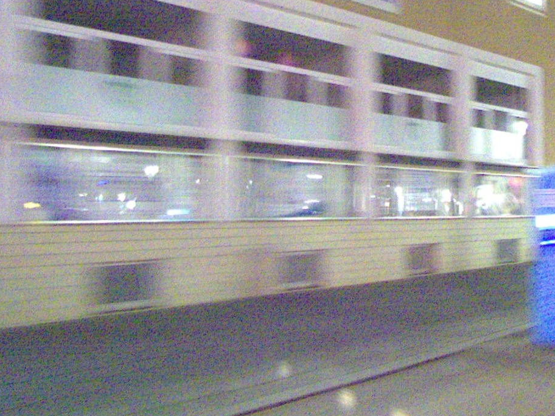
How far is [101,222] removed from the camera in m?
7.58

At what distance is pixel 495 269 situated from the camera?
12.0 m

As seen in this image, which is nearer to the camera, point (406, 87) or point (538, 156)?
point (406, 87)

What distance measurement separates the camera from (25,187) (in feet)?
22.6

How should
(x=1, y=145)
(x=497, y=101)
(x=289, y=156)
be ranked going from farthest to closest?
(x=497, y=101) → (x=289, y=156) → (x=1, y=145)

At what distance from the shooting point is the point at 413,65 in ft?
41.2

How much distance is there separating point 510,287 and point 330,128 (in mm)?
3863

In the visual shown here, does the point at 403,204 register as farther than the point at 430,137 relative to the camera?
No

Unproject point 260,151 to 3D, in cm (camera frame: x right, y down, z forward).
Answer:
(-25, -81, 905)

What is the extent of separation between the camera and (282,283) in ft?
30.7

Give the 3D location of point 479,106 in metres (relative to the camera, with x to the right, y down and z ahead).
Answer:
(4.31, -2.09, 12.75)

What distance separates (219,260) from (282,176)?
172 cm

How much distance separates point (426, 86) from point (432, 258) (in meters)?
3.81

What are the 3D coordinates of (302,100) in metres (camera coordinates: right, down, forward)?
(0.50, -2.07, 11.99)

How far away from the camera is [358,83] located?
411 inches

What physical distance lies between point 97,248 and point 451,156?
7256mm

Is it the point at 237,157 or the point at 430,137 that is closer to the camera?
the point at 237,157

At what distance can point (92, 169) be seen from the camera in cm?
767

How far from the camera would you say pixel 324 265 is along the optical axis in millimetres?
9943

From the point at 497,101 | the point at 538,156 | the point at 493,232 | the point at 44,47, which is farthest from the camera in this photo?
the point at 497,101

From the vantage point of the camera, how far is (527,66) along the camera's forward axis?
45.0 ft

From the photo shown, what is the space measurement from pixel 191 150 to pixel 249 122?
125 centimetres

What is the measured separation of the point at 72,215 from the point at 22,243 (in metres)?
0.73
